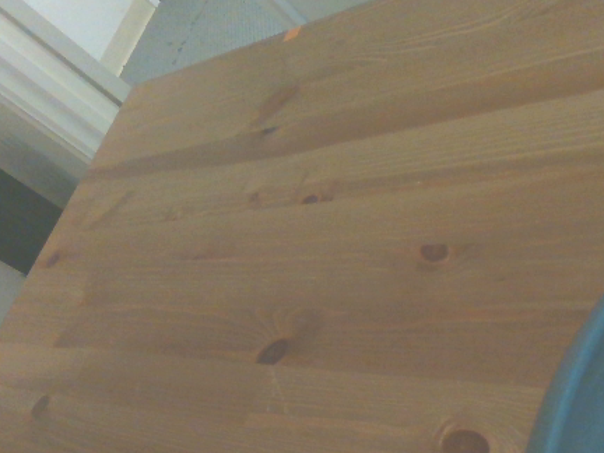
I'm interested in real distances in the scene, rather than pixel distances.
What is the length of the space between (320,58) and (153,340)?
0.299 m

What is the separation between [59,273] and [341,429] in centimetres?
51.3

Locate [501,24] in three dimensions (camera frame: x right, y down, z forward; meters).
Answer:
(0.147, -0.149, 0.625)

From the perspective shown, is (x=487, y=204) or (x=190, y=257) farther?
(x=190, y=257)

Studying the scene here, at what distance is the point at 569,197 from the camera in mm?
487

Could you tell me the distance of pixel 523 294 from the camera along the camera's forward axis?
0.471 metres

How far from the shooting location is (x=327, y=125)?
718 millimetres

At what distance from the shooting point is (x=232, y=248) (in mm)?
714

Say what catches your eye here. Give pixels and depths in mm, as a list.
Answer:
- wooden table (313, 196): 673 mm

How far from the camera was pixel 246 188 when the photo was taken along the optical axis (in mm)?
754

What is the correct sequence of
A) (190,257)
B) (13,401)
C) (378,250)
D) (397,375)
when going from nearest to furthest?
(397,375), (378,250), (190,257), (13,401)

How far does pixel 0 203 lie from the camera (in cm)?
222.5

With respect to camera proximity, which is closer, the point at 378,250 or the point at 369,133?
the point at 378,250

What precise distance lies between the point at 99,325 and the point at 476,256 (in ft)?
1.376

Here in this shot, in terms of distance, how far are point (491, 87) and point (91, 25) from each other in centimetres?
306.8

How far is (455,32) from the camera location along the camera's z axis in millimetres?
661

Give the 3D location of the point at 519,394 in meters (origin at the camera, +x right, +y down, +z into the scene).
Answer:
(0.113, 0.088, 0.436)

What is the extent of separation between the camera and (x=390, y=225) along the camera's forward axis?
58.7cm
